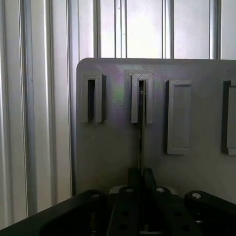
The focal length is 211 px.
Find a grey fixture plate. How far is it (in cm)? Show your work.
Position in the image: (108, 156)
Edge pixels: (184, 193), (186, 60)
Span in pixels = √((186 - 184)² + (193 - 60)²) = 133 px
Physical span ≈ 11.0 cm
Depth = focal length × physical span / span in pixels = 211 × 11.0 / 133 = 17.5 cm
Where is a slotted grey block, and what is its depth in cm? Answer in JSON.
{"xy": [142, 99], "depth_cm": 15.1}
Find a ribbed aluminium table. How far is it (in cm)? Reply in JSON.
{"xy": [12, 113], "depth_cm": 18.1}
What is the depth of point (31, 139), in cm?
18.4
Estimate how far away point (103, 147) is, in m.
0.173
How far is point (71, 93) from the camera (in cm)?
18.0
